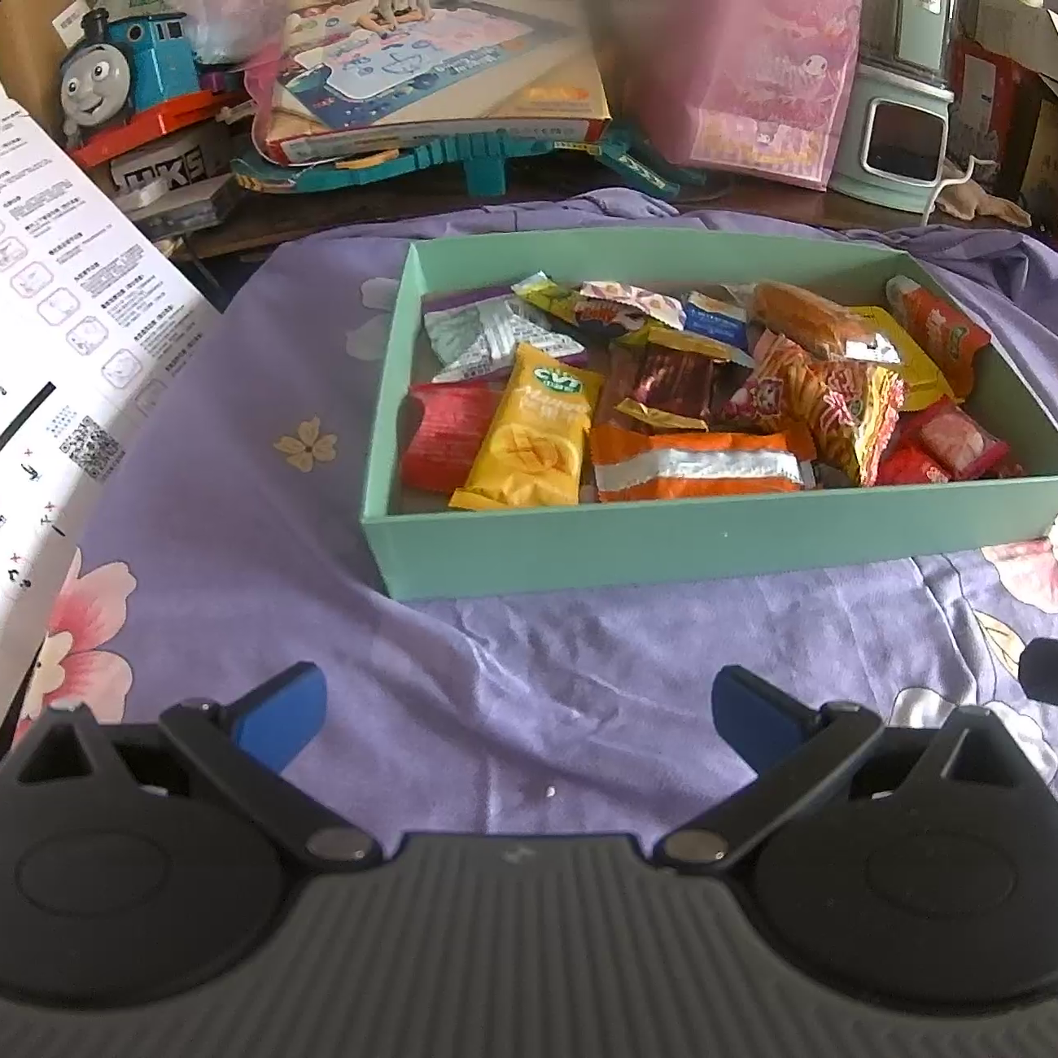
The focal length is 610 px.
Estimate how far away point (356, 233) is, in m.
0.498
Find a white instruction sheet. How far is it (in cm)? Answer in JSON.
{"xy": [23, 328], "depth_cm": 36.1}
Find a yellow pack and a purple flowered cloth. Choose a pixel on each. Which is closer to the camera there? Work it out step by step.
Yellow pack: pixel (530, 456), depth ~ 26.7 cm
Purple flowered cloth: pixel (530, 714), depth ~ 23.0 cm
Compare the depths: 23.0 < 26.7
Closer to the camera: purple flowered cloth
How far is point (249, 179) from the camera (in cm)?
47.9
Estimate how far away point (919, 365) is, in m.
0.328
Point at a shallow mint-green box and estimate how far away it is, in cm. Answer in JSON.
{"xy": [439, 553], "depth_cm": 23.9}
